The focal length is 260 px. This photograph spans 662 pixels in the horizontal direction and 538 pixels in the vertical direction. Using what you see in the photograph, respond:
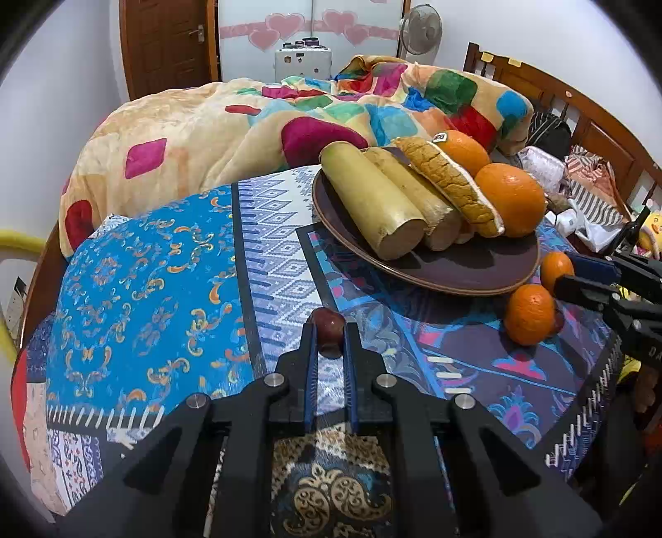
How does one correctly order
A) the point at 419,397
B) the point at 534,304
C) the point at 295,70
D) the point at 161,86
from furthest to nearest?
1. the point at 161,86
2. the point at 295,70
3. the point at 534,304
4. the point at 419,397

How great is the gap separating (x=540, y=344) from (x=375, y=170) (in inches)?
6.47

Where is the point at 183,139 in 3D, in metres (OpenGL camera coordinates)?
(-0.269, 0.231, -0.361)

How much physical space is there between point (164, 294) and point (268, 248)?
0.081m

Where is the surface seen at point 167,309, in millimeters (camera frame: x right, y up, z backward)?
(-105, -28, -136)

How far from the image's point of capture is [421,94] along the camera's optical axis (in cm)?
59.5

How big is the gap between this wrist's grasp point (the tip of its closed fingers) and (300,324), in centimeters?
1.8

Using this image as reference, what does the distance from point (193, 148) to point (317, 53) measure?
1383 millimetres

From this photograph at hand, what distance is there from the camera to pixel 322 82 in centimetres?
82.5

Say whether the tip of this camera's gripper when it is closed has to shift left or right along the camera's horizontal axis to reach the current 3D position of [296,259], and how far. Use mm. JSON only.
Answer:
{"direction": "left", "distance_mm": 23}

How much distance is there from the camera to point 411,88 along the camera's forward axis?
603mm

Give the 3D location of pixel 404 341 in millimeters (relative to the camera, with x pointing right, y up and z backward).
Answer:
(39, -40, -129)

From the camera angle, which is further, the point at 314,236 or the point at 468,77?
the point at 468,77

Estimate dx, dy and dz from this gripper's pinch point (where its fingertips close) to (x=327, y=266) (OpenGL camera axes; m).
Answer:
(-0.003, 0.035, -0.032)

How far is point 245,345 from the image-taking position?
0.126 meters

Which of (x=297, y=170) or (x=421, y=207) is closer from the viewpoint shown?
(x=421, y=207)

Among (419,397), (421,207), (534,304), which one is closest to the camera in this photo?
(419,397)

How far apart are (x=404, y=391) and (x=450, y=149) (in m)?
0.201

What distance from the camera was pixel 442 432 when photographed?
61 millimetres

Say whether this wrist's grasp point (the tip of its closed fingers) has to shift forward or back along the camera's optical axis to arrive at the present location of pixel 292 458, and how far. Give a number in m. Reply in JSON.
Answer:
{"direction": "back", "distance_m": 0.042}

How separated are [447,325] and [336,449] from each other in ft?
0.297

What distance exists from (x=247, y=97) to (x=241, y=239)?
619mm

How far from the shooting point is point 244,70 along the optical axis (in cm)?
136.5

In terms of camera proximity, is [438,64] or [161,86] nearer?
[438,64]

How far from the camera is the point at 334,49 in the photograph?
1.415 metres

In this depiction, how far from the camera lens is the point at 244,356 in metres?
0.122

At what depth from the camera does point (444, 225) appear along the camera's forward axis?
14.6 centimetres
